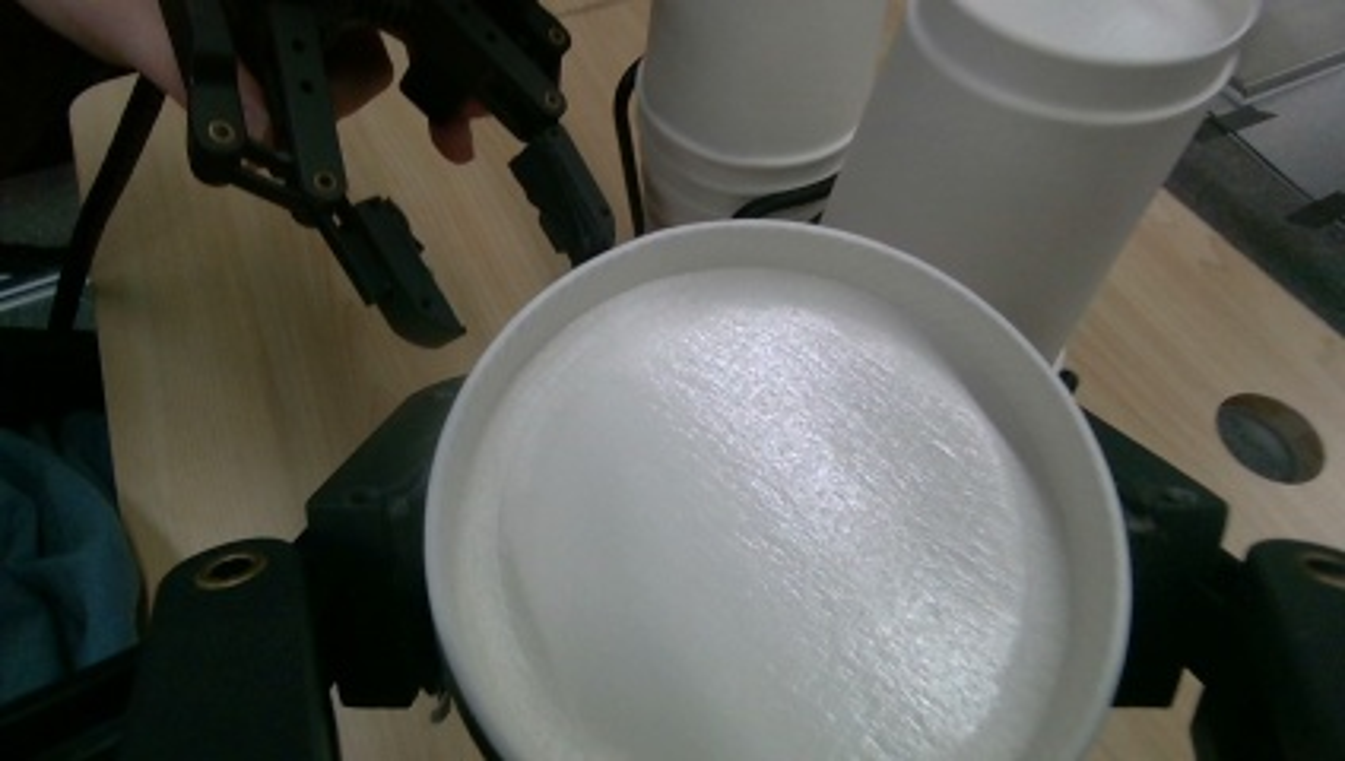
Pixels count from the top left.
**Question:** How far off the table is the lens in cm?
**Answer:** 30.7

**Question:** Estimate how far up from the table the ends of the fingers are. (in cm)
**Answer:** 20.5

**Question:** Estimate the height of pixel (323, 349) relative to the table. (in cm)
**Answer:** 0.0

